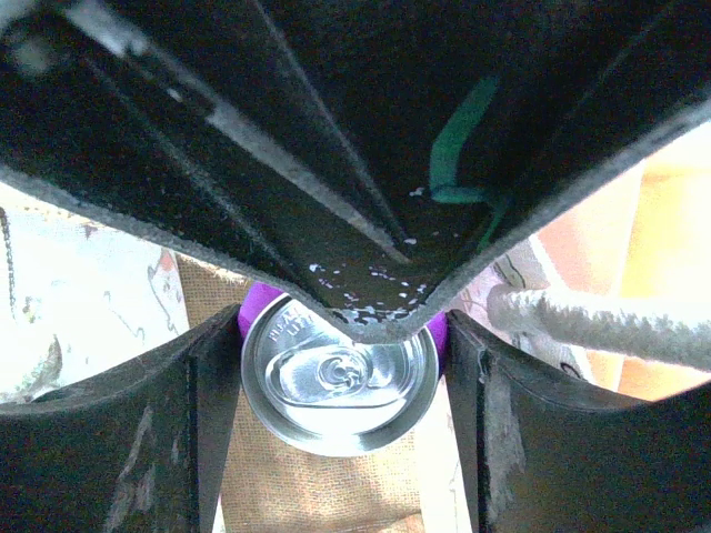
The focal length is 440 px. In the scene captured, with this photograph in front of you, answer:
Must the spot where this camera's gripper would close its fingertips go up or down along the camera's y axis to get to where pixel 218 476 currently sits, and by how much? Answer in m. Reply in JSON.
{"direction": "down", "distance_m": 0.037}

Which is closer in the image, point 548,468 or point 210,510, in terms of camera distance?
point 548,468

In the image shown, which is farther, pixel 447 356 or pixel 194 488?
pixel 447 356

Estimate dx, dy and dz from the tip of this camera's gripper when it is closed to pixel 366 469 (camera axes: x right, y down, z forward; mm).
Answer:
(4, 104, 105)

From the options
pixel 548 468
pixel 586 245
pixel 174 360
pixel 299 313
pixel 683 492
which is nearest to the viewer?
pixel 683 492

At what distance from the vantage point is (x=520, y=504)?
80mm

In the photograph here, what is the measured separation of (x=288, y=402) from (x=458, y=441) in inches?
1.96

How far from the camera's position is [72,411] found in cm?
5.2

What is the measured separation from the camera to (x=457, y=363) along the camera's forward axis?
12.7cm

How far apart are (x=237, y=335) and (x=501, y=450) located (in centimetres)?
7.6

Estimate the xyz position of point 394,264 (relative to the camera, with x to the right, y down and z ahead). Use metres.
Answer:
(0.005, 0.000, 0.068)

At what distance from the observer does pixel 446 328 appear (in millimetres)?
137

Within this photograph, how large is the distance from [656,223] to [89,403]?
0.259 meters

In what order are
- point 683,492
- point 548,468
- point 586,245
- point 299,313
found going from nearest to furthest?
1. point 683,492
2. point 548,468
3. point 299,313
4. point 586,245

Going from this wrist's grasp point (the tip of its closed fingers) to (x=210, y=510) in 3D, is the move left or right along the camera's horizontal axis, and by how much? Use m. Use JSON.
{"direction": "left", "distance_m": 0.034}

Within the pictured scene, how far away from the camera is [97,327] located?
5.41 inches

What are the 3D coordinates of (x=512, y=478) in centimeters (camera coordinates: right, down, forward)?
(2.8, 4.1, 8.3)

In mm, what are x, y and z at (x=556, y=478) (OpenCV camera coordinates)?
(30, 33, 67)

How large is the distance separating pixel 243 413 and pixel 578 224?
0.647ft

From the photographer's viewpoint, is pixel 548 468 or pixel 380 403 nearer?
pixel 548 468

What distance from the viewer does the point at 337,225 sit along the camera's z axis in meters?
0.061

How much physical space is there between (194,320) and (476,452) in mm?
175

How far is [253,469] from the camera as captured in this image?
24.6 centimetres

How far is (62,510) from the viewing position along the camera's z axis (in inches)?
2.19

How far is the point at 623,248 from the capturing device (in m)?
0.164

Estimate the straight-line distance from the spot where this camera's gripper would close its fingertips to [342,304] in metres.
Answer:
0.068

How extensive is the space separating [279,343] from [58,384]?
58 millimetres
